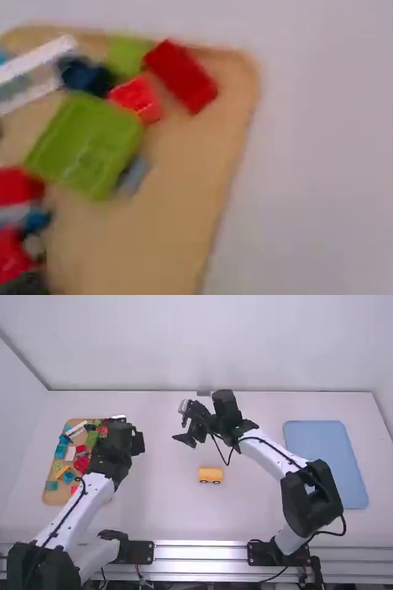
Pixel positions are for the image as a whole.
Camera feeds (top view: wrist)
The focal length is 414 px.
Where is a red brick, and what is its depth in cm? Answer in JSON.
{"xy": [183, 76], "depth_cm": 32.8}
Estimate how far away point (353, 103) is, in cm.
32.2
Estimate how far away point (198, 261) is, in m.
0.282
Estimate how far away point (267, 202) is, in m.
0.297
